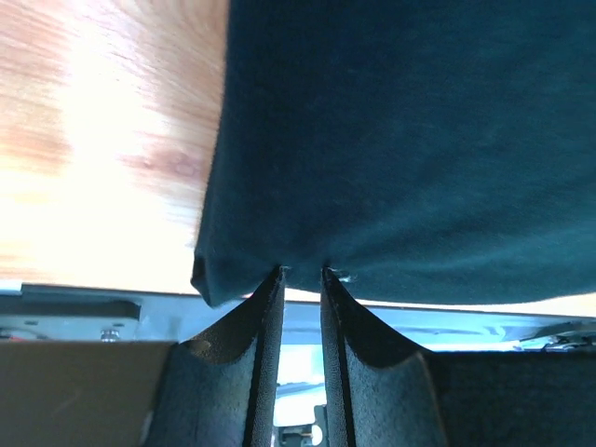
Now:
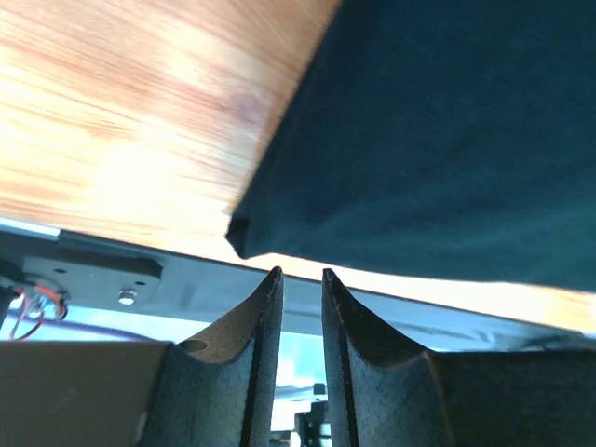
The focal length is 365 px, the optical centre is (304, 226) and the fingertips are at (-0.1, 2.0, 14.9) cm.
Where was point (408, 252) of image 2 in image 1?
[393, 276]
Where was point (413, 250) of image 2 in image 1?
[399, 272]
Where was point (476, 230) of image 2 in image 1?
[465, 251]
